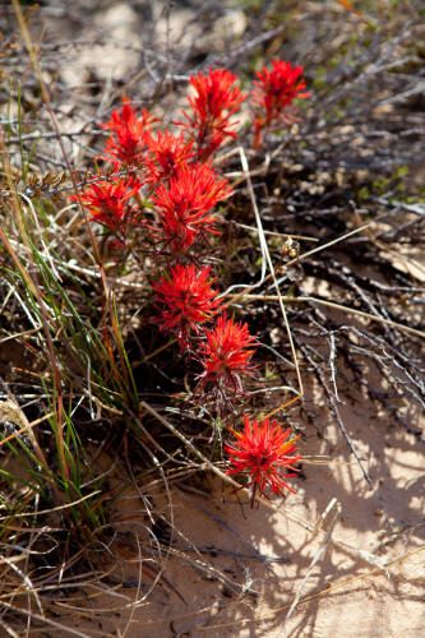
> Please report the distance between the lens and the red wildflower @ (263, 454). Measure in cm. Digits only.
47.4
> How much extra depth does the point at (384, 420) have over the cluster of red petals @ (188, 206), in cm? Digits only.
11.8
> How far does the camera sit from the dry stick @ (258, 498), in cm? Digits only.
54.0
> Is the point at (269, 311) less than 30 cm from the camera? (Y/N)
N.
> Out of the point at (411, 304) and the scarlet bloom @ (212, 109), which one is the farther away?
point at (411, 304)
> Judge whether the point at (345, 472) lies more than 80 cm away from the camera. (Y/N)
N.
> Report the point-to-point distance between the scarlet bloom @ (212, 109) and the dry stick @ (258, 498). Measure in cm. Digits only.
24.3
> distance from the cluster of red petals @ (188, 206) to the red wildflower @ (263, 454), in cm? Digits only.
14.4
